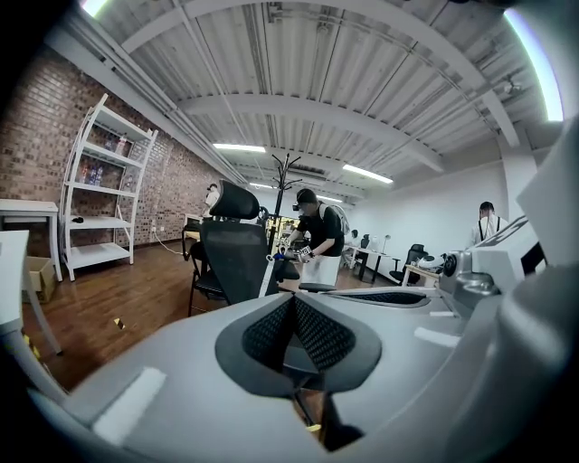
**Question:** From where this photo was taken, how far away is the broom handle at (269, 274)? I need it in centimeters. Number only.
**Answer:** 48.6

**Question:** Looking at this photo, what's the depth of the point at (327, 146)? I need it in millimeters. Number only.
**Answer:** 2814

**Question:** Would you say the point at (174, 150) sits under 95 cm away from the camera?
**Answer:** No.

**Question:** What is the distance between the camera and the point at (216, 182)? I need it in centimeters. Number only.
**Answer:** 405.9

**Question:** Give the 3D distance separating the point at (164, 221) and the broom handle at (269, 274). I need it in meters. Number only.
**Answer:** 3.213

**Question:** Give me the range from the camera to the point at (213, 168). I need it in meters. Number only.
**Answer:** 3.681

